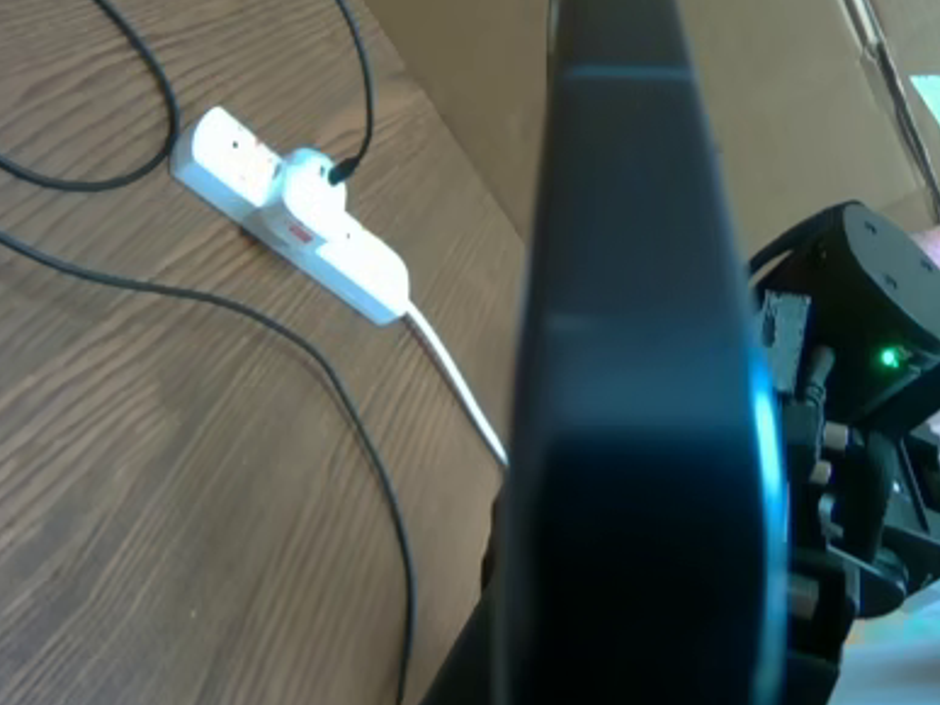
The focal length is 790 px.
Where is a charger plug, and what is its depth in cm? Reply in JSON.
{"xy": [275, 193], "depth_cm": 52.9}
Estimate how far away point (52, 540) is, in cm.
35.7
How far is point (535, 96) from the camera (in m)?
0.851
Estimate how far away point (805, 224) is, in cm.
26.0
